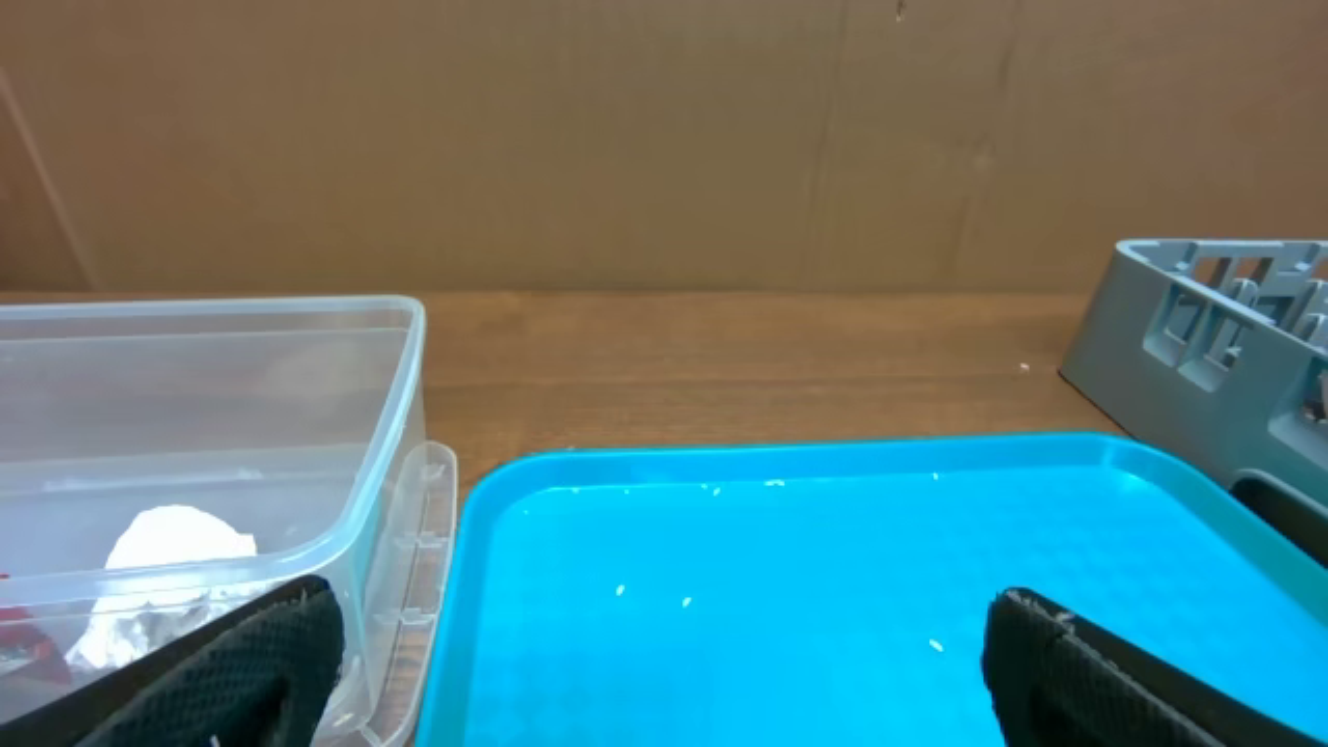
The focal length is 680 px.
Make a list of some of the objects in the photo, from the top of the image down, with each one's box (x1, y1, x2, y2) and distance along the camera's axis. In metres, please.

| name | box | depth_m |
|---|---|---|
| gray plastic basket | [1062, 241, 1328, 517] | 0.397 |
| clear plastic container | [0, 297, 454, 745] | 0.366 |
| blue plastic tray | [419, 436, 1328, 747] | 0.311 |

